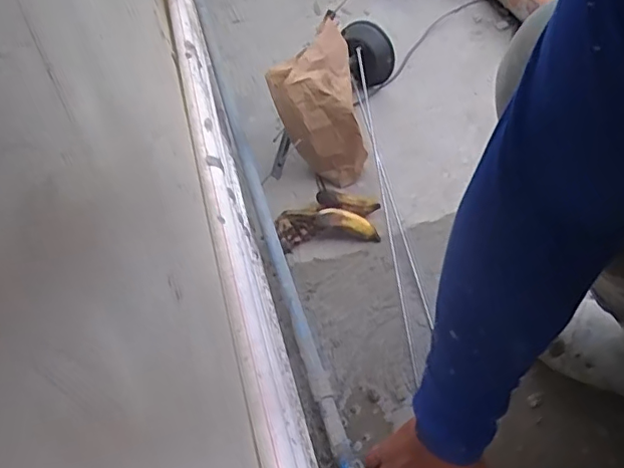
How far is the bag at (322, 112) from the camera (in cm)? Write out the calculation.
Opposite edges: (325, 15), (356, 182)
Physical span ≈ 26.5 cm
Span in the image = √((356 - 325)² + (182 - 15)²) = 170 px
Focal length ≈ 570 px
Depth = focal length · physical span / span in the image = 570 · 26.5 / 170 = 88.9 cm
